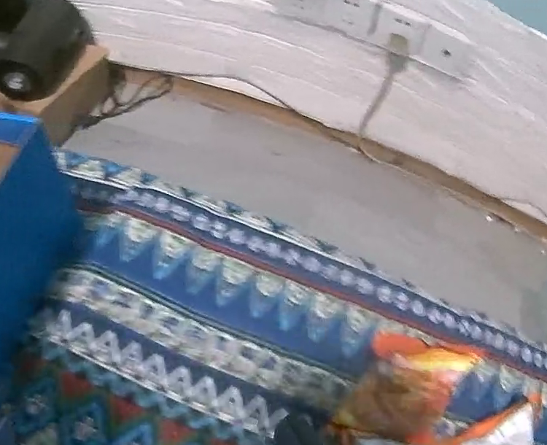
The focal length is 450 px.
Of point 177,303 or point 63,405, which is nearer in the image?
point 63,405

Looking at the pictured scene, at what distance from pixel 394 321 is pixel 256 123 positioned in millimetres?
659

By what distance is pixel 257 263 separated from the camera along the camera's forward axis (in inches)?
12.07

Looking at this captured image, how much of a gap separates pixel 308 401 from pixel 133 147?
67.5cm

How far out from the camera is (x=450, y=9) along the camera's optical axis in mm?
615

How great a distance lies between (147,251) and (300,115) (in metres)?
0.660

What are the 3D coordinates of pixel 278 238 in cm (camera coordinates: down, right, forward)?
(1.1, 0.3, 31.5)

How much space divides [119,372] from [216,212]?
12.9 cm

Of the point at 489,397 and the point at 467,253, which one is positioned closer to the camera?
the point at 489,397

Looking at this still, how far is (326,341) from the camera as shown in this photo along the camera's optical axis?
29.6cm

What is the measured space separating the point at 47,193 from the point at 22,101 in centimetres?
60.0

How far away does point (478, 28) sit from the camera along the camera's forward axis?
2.041 feet

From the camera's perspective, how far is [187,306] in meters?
0.287

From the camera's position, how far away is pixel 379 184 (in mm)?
874

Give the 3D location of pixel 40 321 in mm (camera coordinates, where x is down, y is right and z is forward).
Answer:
(60, -145, 250)

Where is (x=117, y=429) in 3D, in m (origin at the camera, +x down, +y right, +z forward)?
(0.123, -0.090, 0.236)

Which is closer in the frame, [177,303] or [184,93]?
[177,303]

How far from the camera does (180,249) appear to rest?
11.90 inches

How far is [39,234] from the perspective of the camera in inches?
9.56

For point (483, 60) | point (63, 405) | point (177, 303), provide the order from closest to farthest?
point (63, 405) → point (177, 303) → point (483, 60)

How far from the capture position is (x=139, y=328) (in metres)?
0.270

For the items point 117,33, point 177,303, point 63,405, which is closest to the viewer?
point 63,405

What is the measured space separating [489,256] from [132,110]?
77.3 centimetres
